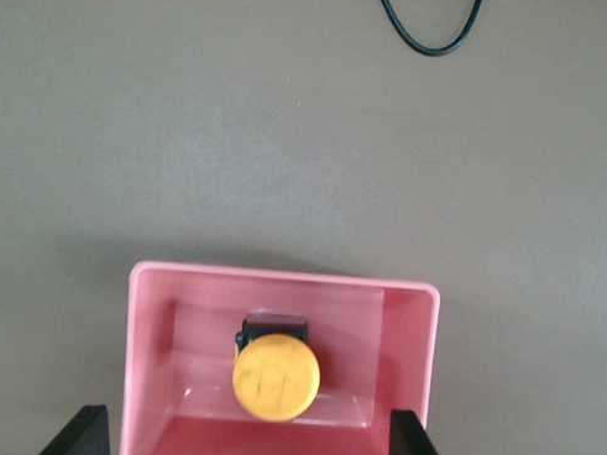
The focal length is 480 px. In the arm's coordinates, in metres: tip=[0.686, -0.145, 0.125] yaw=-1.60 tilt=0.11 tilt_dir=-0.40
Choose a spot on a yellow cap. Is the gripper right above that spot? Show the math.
Yellow cap: pixel (277, 371)
Spot straight below the gripper: (255, 380)
Offset right in the image: about 0.010 m
Offset up in the image: about 0.004 m
Image right, in the arm's axes = (cos(yaw), sin(yaw)) = (cos(-1.60), sin(-1.60)) = (-0.029, -1.000)
Image up, in the arm's axes = (-sin(yaw), cos(yaw)) = (1.000, -0.029)
Move = offset right * image right + offset up * image up = 0.010 * (-0.029, -1.000) + 0.004 * (1.000, -0.029) = (0.004, -0.010) m
New position = tip + move = (0.686, -0.145) + (0.004, -0.010) = (0.690, -0.155) m
Distance to move = sqrt(0.004^2 + (-0.010)^2) = 0.011 m
Lined up (within 0.02 m)? 0.011 < 0.02, so yes
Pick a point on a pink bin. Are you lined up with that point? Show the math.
Pink bin: pixel (189, 442)
Spot straight below the gripper: (255, 380)
Offset right in the image: about -0.039 m
Offset up in the image: about -0.050 m
Image right, in the arm's axes = (cos(yaw), sin(yaw)) = (cos(-1.60), sin(-1.60)) = (-0.029, -1.000)
Image up, in the arm's axes = (-sin(yaw), cos(yaw)) = (1.000, -0.029)
Move = offset right * image right + offset up * image up = -0.039 * (-0.029, -1.000) + (-0.050) * (1.000, -0.029) = (-0.049, 0.040) m
New position = tip + move = (0.686, -0.145) + (-0.049, 0.040) = (0.637, -0.105) m
Distance to move = sqrt((-0.049)^2 + 0.040^2) = 0.063 m
Lined up (within 0.02 m)? 0.063 >= 0.02, so no
